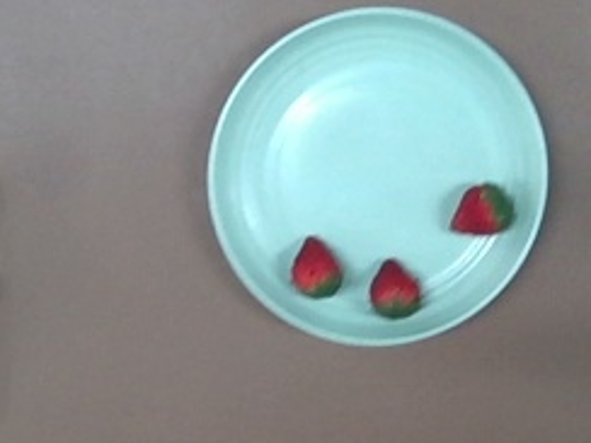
Is the pale mint-green plate at (359, 129) skinnier than 12 inches? Yes or no? Answer: Yes.
To reach the red strawberry at (316, 269), which vertical direction in the picture must the pale mint-green plate at (359, 129) travel? Answer: Down.
